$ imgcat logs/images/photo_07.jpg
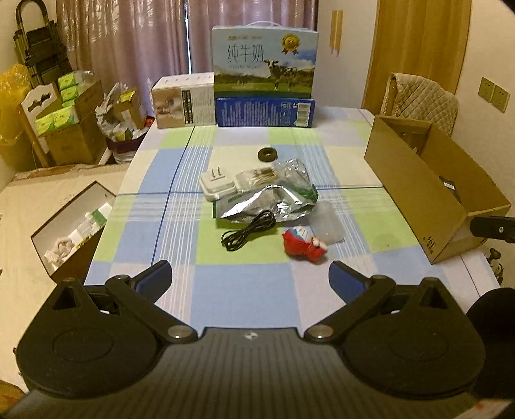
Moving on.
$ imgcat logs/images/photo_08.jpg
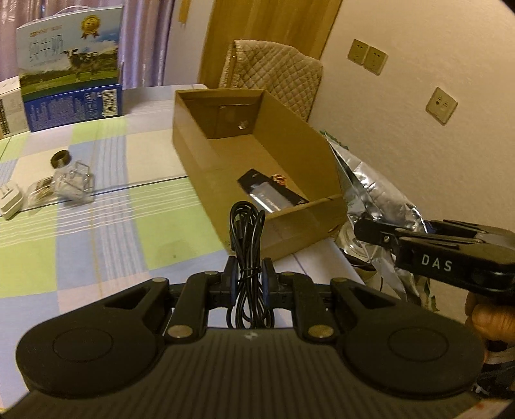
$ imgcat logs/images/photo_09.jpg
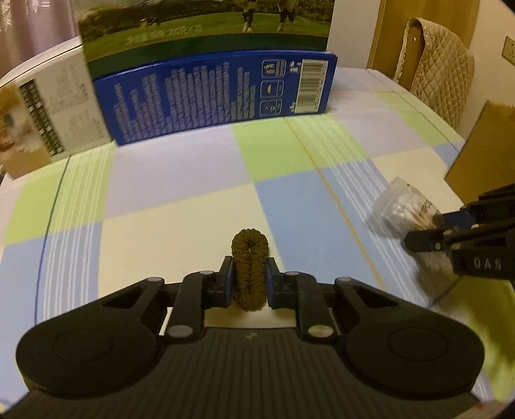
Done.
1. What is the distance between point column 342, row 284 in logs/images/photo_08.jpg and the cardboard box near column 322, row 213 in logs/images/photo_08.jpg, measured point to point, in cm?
23.1 cm
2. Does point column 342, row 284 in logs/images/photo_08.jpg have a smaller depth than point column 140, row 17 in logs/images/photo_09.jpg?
Yes
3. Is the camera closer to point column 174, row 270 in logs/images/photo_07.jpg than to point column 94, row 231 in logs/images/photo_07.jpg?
Yes
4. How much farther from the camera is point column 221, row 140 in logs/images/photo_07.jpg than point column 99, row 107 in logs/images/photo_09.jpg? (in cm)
41.0 cm
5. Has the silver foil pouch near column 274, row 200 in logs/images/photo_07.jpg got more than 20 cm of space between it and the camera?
Yes
